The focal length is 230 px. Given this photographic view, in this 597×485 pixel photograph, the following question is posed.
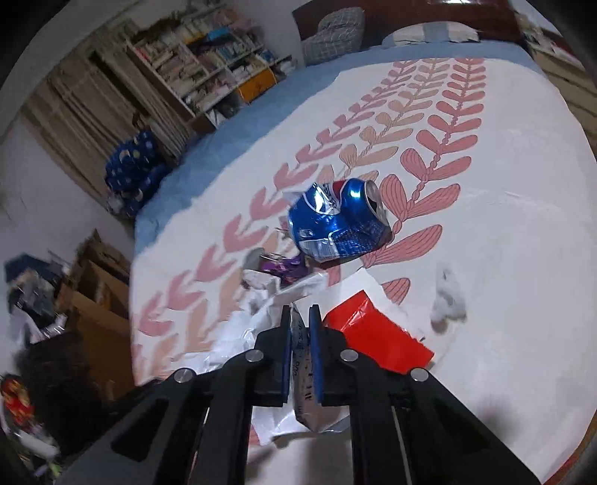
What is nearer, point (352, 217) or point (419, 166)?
point (352, 217)

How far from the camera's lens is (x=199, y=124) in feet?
5.685

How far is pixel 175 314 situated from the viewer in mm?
290

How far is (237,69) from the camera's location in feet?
5.566

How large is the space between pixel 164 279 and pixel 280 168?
30.8cm

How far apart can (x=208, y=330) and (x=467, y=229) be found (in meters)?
0.289

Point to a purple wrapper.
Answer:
[283,267]

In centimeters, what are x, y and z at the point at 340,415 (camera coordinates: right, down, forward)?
(2.0, 8.0, 9.4)

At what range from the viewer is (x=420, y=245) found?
183 millimetres

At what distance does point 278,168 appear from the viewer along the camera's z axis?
42.8 cm

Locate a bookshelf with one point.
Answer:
(209, 67)

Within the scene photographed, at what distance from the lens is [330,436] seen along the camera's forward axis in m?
0.111

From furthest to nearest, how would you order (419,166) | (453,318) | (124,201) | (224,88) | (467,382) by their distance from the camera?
(224,88)
(124,201)
(419,166)
(453,318)
(467,382)

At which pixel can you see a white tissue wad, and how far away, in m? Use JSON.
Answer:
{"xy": [447, 298], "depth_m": 0.137}

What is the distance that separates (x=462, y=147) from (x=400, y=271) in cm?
21.5

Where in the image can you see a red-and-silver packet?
(377, 343)

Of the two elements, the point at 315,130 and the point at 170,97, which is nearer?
the point at 315,130

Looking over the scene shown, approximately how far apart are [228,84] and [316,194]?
2.341 metres

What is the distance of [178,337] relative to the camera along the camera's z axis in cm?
25.5

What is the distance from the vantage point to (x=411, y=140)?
28.4 cm

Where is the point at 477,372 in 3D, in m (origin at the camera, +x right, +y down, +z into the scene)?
(0.106, 0.069, 0.092)

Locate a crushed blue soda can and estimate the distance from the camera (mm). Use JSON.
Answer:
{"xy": [337, 223], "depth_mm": 199}
